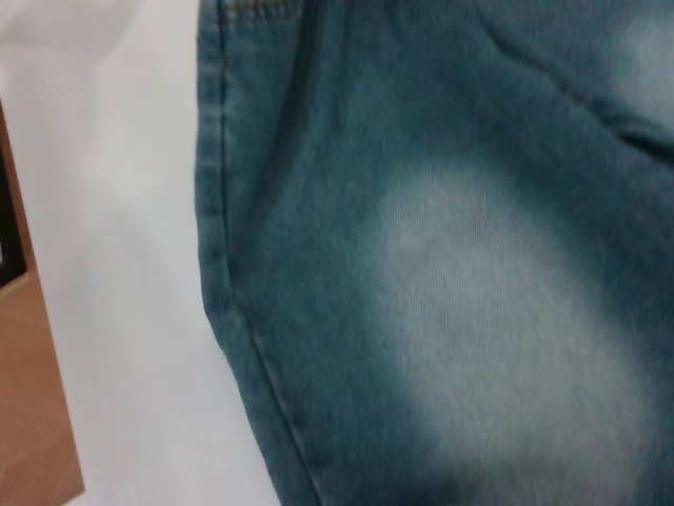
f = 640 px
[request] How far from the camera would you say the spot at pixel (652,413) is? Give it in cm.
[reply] 25.4
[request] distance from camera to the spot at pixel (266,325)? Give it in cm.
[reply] 32.0
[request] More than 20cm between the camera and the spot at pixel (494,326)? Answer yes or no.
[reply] Yes
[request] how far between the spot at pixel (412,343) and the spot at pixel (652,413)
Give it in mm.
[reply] 101
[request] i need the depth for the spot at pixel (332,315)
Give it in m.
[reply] 0.312
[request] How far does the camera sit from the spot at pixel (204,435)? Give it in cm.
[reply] 30.7
